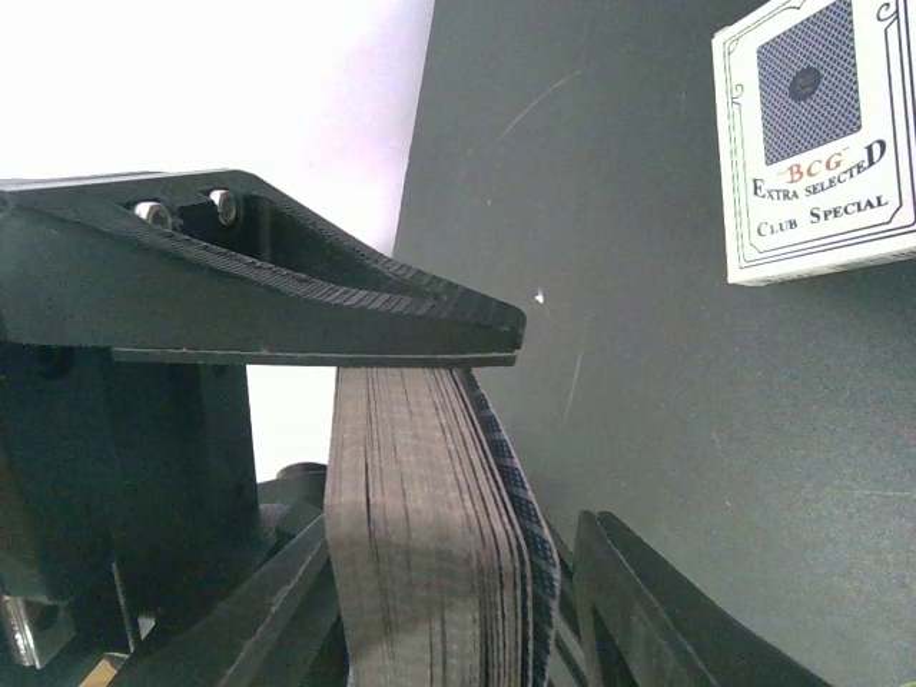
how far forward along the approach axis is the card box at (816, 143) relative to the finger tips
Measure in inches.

Estimated 4.1 in.

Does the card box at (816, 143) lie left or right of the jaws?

Confirmed: right.

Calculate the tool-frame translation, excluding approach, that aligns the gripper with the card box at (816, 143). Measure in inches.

Move 4.0 in to the right and 2.1 in up.

